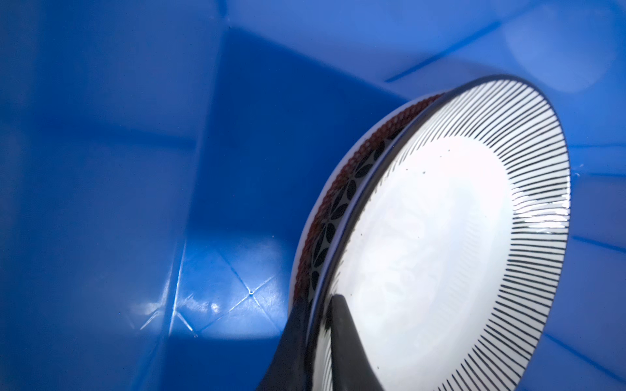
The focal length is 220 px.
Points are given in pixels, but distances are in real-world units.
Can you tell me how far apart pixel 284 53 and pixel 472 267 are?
18.3 cm

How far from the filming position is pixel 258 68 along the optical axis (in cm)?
11.4

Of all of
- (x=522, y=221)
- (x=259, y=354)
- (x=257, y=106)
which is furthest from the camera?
(x=522, y=221)

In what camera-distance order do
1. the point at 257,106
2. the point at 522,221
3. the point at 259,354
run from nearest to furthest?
the point at 257,106 → the point at 259,354 → the point at 522,221

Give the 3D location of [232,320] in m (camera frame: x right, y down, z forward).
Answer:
(-0.050, 0.075, 0.131)

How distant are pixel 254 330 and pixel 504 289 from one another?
184mm

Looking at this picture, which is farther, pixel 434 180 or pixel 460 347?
pixel 460 347

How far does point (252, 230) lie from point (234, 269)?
24 mm

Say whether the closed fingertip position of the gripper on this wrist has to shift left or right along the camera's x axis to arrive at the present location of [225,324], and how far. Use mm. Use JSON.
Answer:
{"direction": "left", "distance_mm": 53}

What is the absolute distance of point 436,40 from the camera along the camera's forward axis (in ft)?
0.375

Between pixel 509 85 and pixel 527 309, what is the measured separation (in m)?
0.152

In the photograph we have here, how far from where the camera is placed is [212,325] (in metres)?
0.128

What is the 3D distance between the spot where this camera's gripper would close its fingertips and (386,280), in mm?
56

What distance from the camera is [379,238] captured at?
12.2 cm

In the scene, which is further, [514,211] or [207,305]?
[514,211]

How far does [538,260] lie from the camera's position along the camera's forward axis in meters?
0.158

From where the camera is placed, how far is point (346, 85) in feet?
0.412

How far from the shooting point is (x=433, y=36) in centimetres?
11.3

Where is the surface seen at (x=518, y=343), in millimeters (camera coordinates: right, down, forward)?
(145, 105, 156)

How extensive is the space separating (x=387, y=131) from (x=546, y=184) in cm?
14.3

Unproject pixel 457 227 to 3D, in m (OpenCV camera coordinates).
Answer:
(0.094, 0.025, 0.145)

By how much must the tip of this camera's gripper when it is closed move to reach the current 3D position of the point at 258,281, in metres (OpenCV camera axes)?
(-0.034, 0.002, 0.039)

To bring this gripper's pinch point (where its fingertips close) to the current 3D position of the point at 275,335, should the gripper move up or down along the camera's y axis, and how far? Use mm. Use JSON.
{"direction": "down", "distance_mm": 38}

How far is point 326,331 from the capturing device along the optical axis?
80 millimetres

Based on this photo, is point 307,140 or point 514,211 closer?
point 307,140

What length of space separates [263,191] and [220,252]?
0.041m

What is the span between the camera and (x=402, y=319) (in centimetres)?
14.1
